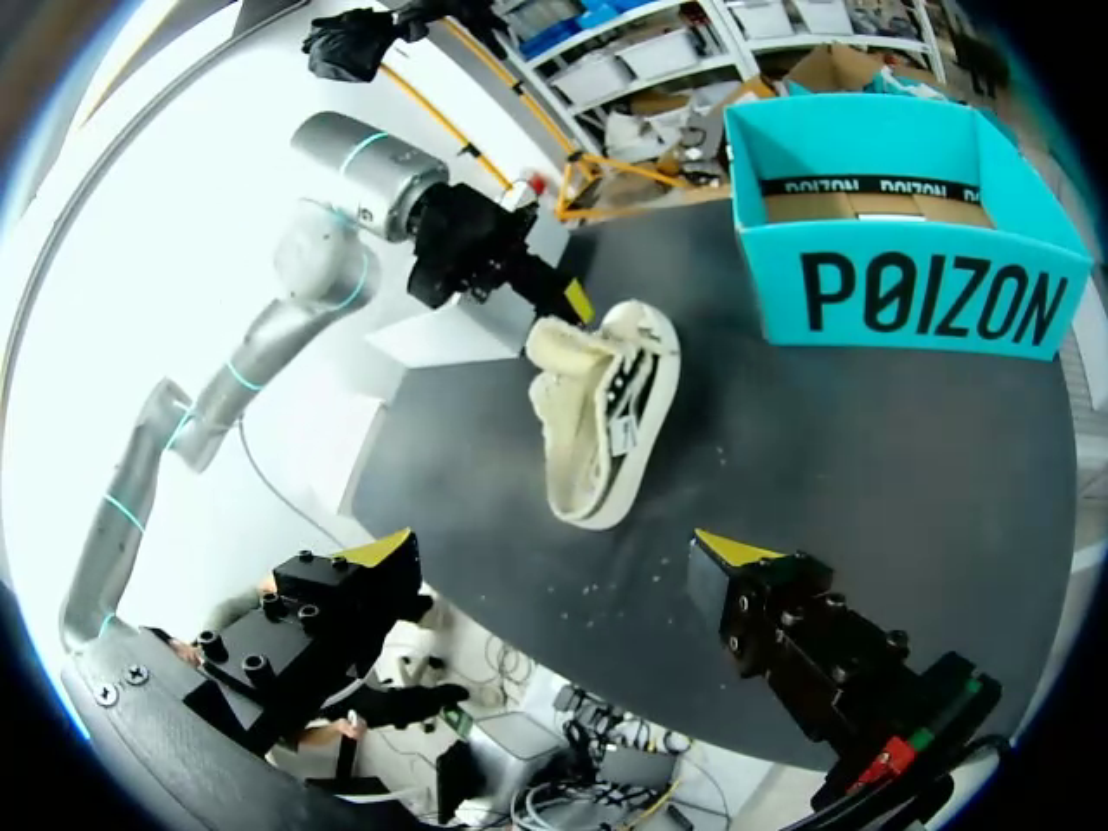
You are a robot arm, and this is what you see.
1. For my lab report, what is the width of the shoe seen at (601, 393) (cm)? Tell me briefly.
Just about 13.2 cm.
2. Is it the shoe seen at (601, 393) or the shoebox seen at (843, 241) that's farther from the camera? Tell me briefly.
That's the shoe.
